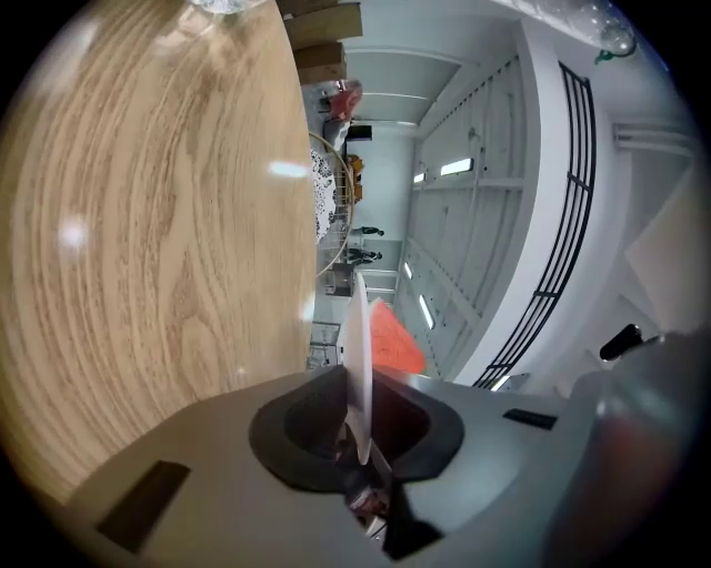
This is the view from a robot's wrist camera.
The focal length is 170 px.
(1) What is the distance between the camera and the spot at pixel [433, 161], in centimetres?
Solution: 362.4
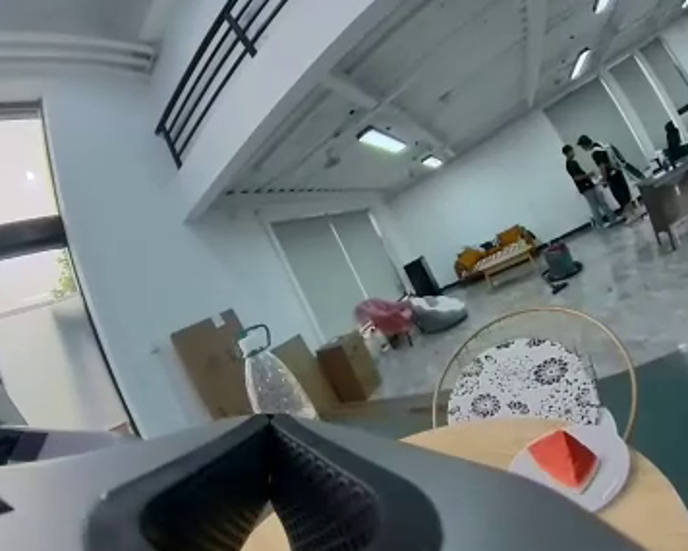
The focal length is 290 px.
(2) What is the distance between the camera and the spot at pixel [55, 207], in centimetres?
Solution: 190.4
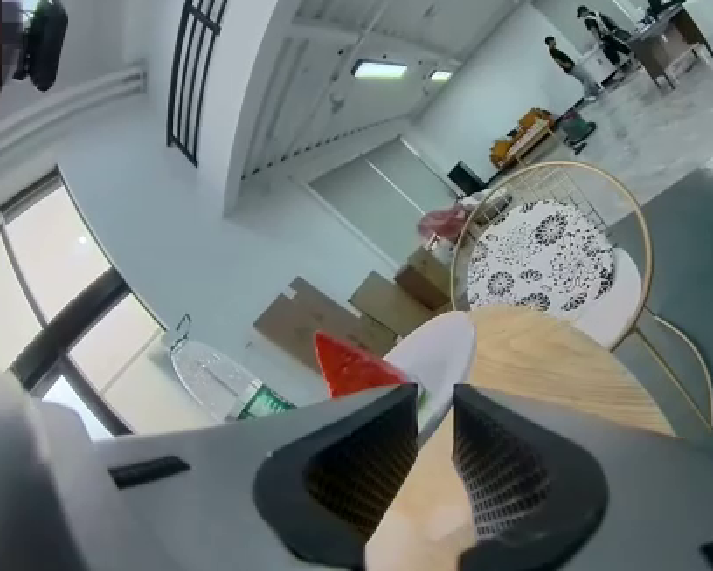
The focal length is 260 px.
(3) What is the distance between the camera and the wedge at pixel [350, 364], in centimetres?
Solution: 14.5
